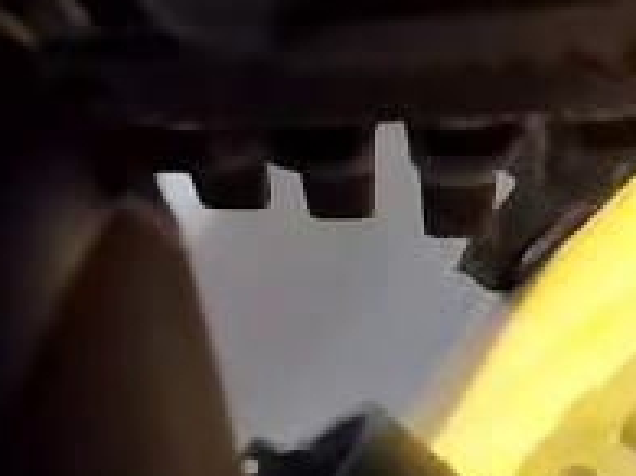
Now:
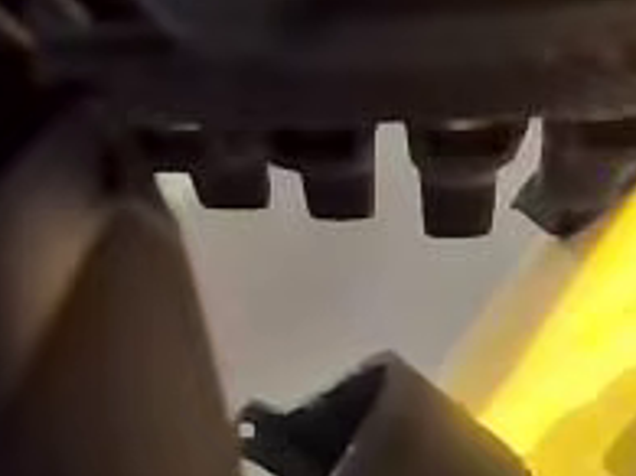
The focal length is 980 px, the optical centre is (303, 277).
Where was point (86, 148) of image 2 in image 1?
on the gripper
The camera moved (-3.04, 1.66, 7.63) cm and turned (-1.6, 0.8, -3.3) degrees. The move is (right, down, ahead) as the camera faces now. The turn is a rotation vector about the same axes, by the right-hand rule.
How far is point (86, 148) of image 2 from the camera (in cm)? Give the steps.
Match in image 1: it moves with the camera, so can't triangulate
Depth by eye ~ 6.2 cm
